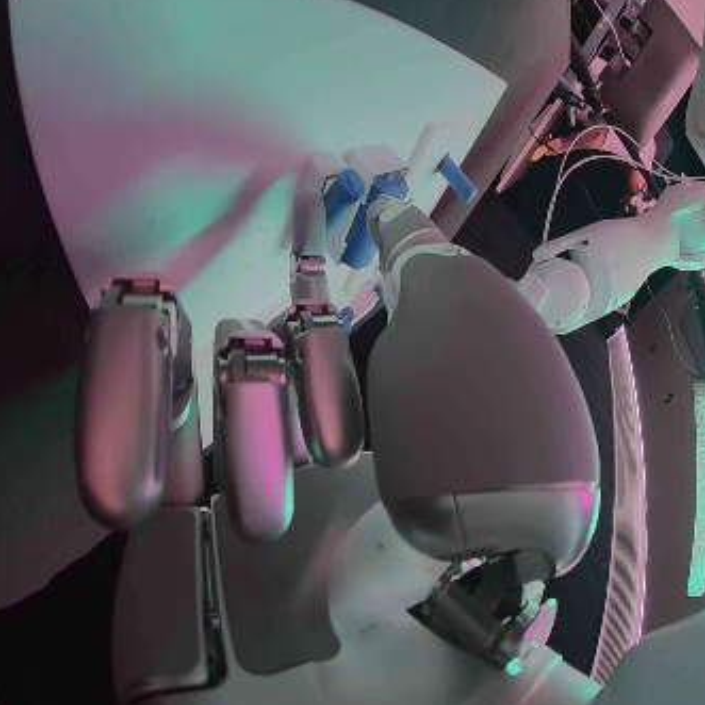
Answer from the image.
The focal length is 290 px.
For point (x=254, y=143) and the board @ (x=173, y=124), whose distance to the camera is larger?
point (x=254, y=143)
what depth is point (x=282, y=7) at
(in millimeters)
60 mm
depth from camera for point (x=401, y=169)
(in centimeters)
15.9 cm
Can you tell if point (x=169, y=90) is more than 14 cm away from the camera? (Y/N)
N
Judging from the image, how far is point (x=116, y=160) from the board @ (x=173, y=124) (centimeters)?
2.0 cm
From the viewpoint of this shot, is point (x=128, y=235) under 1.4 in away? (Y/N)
N
